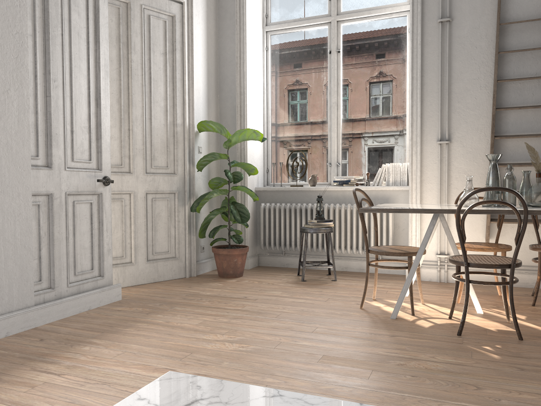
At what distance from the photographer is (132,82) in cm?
440

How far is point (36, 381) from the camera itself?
2.23 metres

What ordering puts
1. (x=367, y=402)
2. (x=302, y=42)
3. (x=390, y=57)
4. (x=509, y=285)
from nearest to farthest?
(x=367, y=402) → (x=509, y=285) → (x=390, y=57) → (x=302, y=42)

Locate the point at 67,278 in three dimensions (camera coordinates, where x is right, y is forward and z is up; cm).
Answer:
(-149, 343, -52)

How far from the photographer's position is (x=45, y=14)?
3249 millimetres

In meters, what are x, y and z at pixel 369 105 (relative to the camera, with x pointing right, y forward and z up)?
(1.12, 5.30, 1.15)

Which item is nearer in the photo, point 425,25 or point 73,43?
point 73,43

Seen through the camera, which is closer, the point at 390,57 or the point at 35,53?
the point at 35,53

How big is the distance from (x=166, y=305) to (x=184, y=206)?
1.40m

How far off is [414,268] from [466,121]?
1.96 metres

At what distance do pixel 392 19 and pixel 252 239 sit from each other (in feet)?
9.58

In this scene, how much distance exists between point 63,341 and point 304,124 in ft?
12.1

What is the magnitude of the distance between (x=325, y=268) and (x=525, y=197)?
7.94ft

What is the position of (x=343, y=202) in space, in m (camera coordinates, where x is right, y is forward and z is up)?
(0.81, 5.21, 0.05)

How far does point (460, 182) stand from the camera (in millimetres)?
4491

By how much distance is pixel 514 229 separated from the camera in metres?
4.33

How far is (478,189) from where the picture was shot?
2756mm

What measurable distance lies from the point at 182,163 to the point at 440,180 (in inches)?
101

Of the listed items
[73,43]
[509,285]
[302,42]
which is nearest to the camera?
[509,285]

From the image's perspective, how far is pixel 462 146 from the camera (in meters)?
4.47

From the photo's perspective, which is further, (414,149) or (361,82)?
(361,82)

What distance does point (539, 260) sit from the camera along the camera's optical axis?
142 inches

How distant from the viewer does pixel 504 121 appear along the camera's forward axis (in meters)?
4.33
